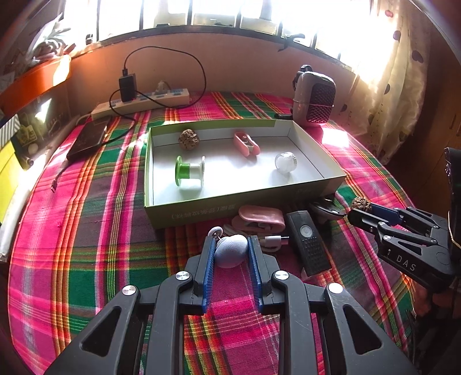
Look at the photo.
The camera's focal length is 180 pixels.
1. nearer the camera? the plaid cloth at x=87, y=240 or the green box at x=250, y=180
The plaid cloth
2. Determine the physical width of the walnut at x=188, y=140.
1.1 inches
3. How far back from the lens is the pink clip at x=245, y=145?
9.5 inches
